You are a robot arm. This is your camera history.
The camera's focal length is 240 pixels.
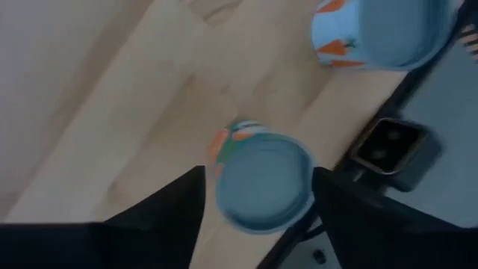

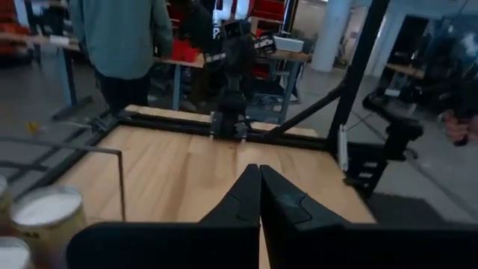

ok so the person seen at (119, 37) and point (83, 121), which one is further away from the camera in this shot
point (83, 121)

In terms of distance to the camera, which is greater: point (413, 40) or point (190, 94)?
point (413, 40)

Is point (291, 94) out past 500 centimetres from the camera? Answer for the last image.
no

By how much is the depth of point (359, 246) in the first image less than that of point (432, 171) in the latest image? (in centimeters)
266.9

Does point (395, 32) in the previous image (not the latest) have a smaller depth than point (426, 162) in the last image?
yes

